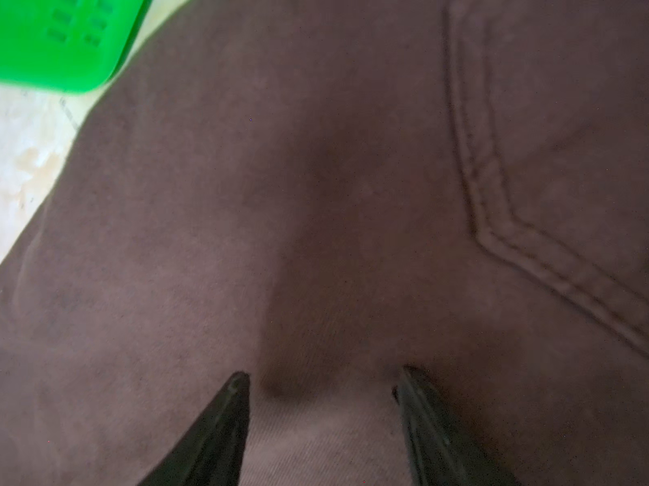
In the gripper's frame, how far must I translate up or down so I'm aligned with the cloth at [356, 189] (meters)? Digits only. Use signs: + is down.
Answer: -0.06
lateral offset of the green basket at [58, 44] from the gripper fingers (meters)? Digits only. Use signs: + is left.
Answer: 0.11
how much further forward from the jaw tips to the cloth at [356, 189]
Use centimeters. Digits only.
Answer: 3
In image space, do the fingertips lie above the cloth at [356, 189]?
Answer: No
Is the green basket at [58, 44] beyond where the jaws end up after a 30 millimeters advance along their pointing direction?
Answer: Yes
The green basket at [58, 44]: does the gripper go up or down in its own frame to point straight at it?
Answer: up
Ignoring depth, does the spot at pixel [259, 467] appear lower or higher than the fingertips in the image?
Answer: Lower
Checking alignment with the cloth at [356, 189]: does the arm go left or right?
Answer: right
